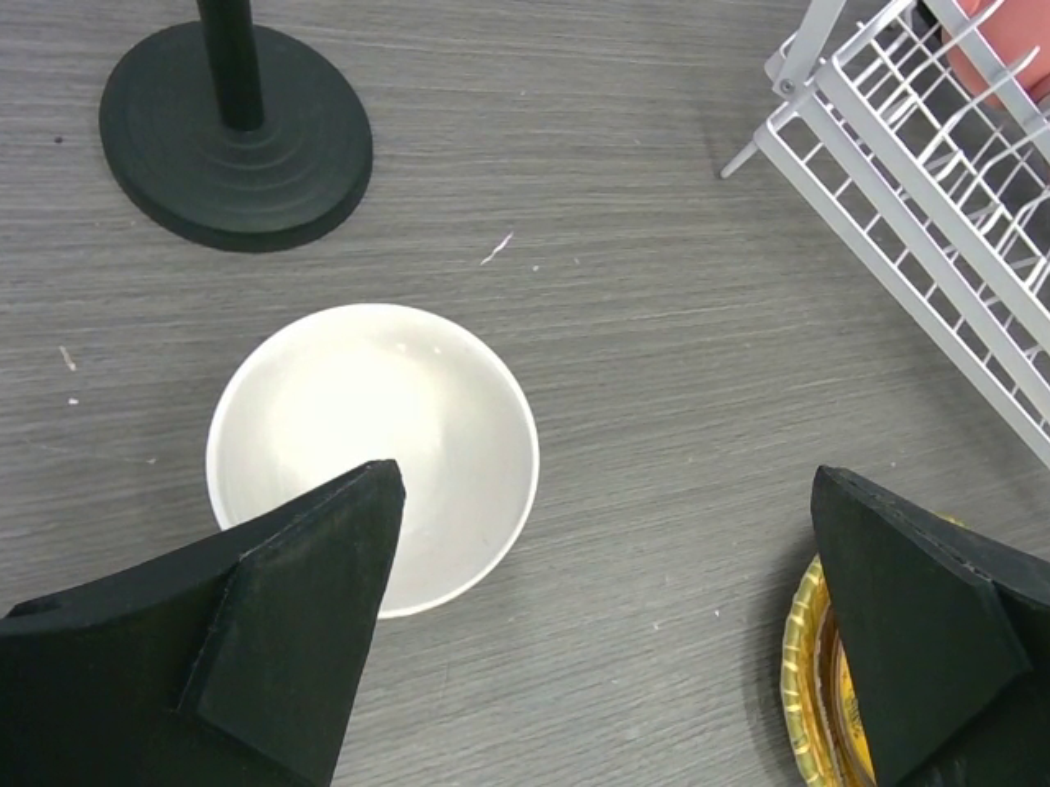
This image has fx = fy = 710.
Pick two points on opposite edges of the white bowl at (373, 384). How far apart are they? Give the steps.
True span ≈ 11.4 cm
Edge pixels: (237, 370), (520, 527)
Apparent span = √((520 − 237)² + (527 − 370)²) = 324 px
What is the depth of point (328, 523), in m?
0.112
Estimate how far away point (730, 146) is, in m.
0.433
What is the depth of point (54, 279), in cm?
28.3
